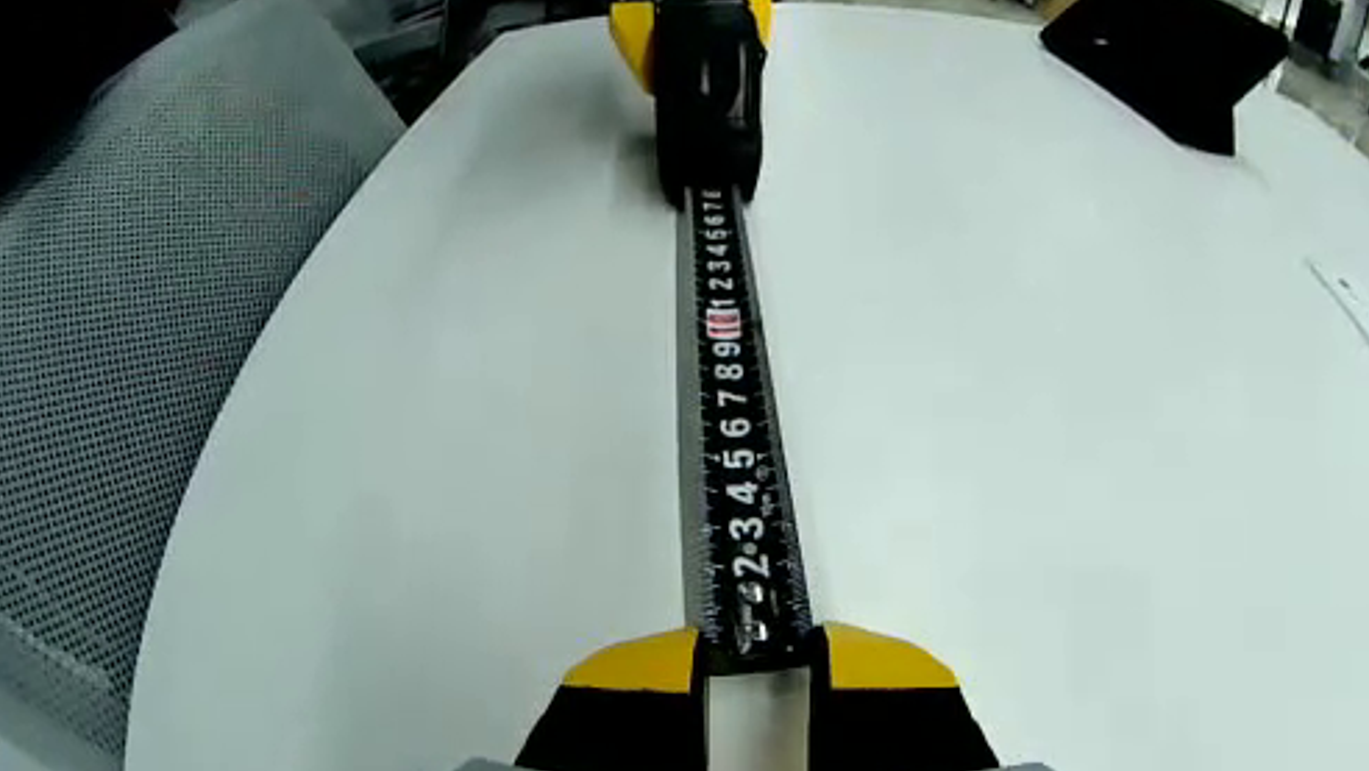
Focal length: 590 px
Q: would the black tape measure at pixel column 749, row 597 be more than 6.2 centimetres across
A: No
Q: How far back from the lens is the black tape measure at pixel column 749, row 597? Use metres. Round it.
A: 0.12 metres
